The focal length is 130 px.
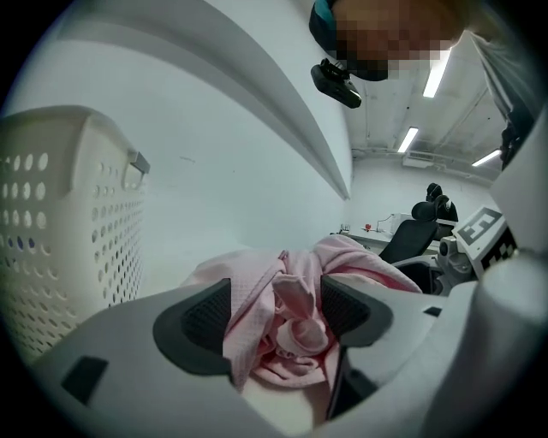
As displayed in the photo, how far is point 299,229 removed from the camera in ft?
3.283

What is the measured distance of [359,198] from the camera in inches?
155.16

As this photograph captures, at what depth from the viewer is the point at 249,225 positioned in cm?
54.6

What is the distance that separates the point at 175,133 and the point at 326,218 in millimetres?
1854

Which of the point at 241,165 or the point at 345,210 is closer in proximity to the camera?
the point at 241,165

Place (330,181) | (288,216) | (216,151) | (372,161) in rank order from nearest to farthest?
(216,151)
(288,216)
(330,181)
(372,161)

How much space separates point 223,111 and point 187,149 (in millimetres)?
199

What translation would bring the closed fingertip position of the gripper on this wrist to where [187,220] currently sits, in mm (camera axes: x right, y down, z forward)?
(-263, -48, 221)

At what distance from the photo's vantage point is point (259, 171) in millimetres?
558

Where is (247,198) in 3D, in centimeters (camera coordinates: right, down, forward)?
(-11.6, -8.3, 51.6)

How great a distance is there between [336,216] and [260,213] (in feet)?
7.941

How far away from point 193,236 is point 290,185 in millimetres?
629

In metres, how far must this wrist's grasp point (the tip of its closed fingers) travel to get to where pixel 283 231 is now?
0.695

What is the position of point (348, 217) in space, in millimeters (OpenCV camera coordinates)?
(2542, -21, 4188)

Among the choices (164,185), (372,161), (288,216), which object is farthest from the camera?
(372,161)

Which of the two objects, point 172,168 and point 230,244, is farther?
point 230,244

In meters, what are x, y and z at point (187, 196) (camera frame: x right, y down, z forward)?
(-0.250, -0.062, 0.322)

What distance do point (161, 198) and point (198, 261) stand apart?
0.218 metres

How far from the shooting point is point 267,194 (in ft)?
2.048

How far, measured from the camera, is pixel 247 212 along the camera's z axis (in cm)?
52.5

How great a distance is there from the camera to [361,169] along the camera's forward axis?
12.594 ft

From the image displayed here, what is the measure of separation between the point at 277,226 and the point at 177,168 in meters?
0.558

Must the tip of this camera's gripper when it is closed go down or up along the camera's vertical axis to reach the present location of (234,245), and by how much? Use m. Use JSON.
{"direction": "down", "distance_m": 0.054}

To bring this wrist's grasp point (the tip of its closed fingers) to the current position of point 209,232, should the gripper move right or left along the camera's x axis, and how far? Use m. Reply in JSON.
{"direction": "left", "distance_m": 0.224}

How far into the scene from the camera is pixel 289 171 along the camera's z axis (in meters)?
0.779

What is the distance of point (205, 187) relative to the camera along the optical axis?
14.47 inches

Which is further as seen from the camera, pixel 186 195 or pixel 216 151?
pixel 216 151
